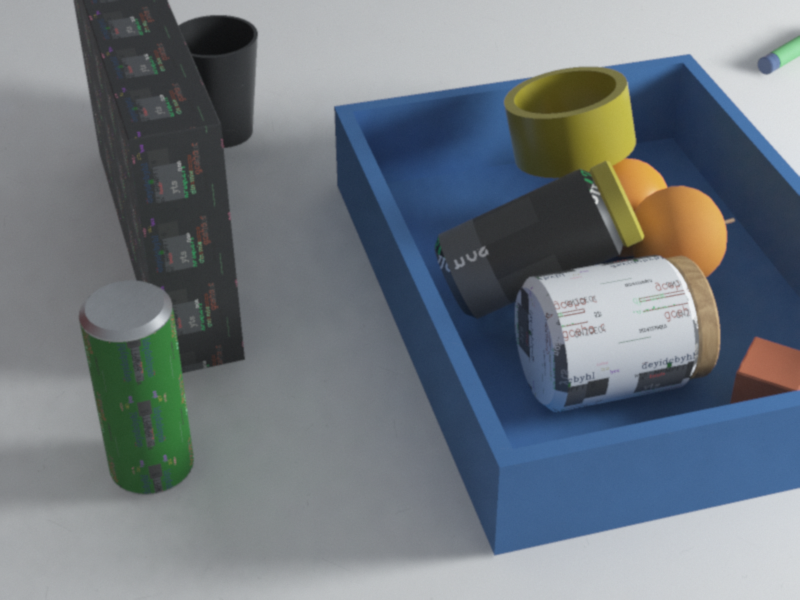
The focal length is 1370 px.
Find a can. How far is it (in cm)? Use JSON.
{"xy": [138, 385], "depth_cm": 78.6}
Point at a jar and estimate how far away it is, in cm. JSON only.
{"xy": [537, 238], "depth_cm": 90.2}
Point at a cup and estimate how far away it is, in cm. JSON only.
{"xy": [226, 70], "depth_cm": 109.8}
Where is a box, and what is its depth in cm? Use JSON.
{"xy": [165, 169], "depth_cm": 83.1}
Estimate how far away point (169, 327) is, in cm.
78.2
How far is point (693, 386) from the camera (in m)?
0.919
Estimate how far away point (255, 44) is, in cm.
110.9
